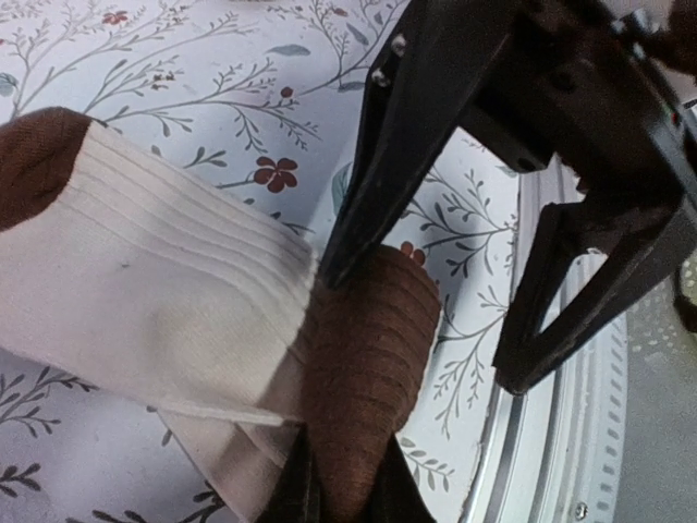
1. Find the distance between point (179,62) and the camera. Roughly is fine.
14 cm.
2. How far into the scene is the brown fabric at (365,361), counting from the camera? Roughly is fine.
9 cm.
3. Tell me the distance between point (491,287) and the brown fabric at (365,361). Roughly is fine.
10 cm.
4. Next, the distance between point (174,371) and point (480,359). Roughly is fine.
12 cm.
5. Compute the depth of point (485,441) in camera coordinates. Roughly is fine.
13 cm.
6. If I'm looking through this camera, how far away is point (174,371)? Roughly is fine.
9 cm.
7. Find the distance between point (214,313) and the camera. Roughly is fine.
10 cm.
